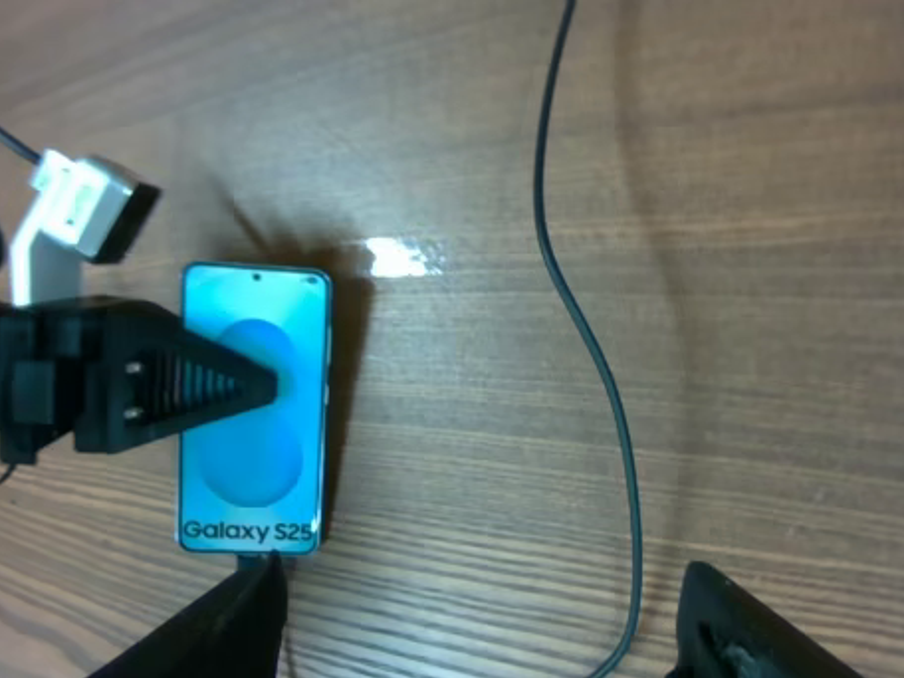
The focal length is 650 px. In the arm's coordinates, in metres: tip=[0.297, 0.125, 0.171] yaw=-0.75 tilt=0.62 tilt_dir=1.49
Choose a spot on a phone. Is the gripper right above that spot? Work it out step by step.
Phone: at (256, 306)
Where the gripper would land: (665, 461)
Error right in the image ≈ -0.178 m
Error up in the image ≈ 0.066 m
Image right, in the arm's axes = (cos(yaw), sin(yaw)) = (cos(-0.75), sin(-0.75)) = (0.732, -0.682)
Image up, in the arm's axes = (-sin(yaw), cos(yaw)) = (0.682, 0.732)
Move = error right · image right + error up · image up = -0.178 · (0.732, -0.682) + 0.066 · (0.682, 0.732) = (-0.085, 0.170) m
Target = tip + move = (0.297, 0.125) + (-0.085, 0.170) = (0.212, 0.295) m
Distance to move = √((-0.085)² + 0.170²) = 0.190 m
Lined up (within 0.02 m)? 0.190 ≥ 0.02, so no
